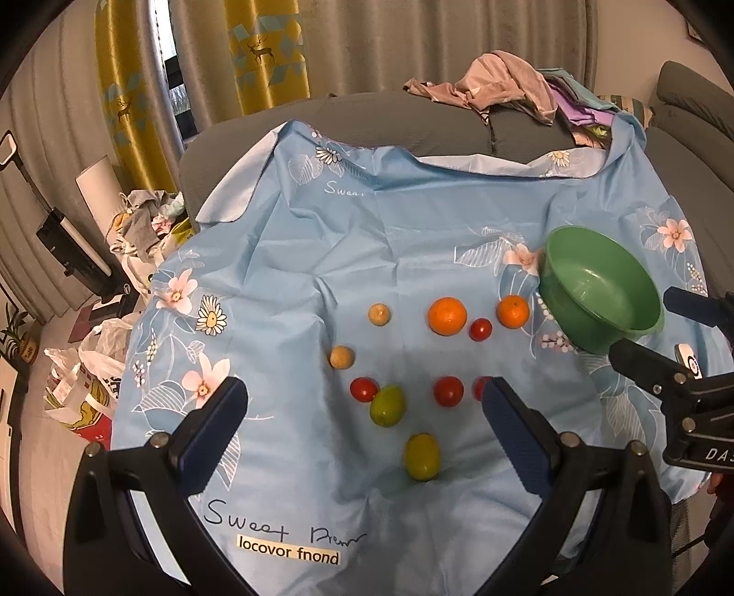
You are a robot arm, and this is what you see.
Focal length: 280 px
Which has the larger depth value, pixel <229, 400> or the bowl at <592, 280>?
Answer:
the bowl at <592, 280>
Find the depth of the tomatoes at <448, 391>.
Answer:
approx. 25.8 cm
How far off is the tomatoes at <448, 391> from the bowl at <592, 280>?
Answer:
approx. 32.5 cm
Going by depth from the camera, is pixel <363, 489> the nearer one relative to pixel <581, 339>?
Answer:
yes
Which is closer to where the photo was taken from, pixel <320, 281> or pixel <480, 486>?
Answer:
pixel <480, 486>
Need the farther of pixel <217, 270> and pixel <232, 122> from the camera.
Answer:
pixel <232, 122>
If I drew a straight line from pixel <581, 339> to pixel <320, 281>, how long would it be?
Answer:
approx. 34.2 cm
